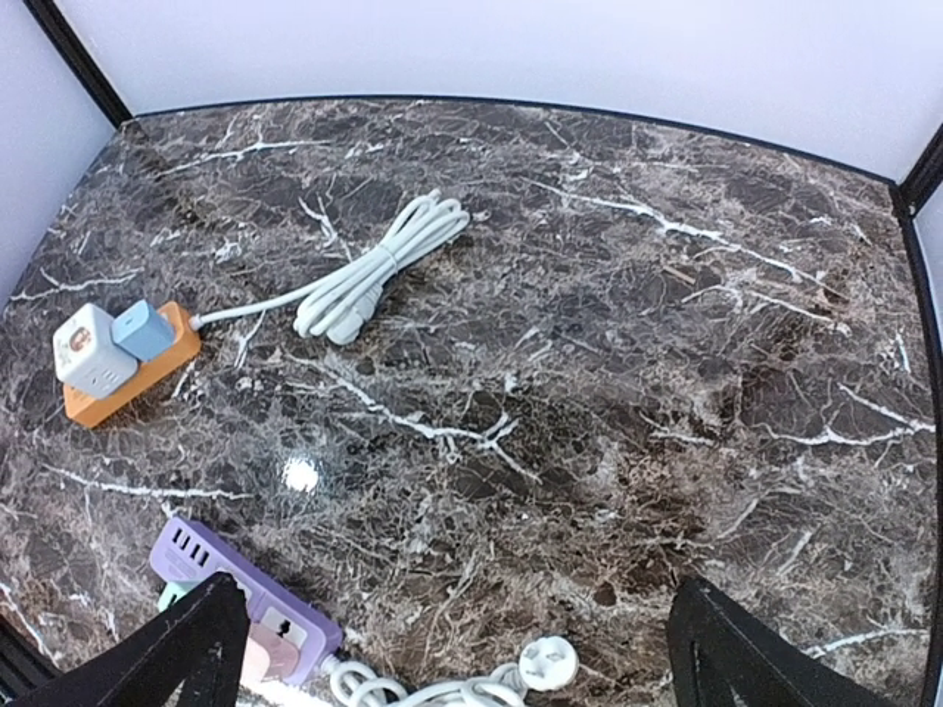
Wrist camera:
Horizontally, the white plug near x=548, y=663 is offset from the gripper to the right.
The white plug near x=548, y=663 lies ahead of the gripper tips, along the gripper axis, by 0.089 m.
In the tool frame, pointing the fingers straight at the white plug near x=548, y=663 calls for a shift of 0.052 m to the right and 0.183 m down.
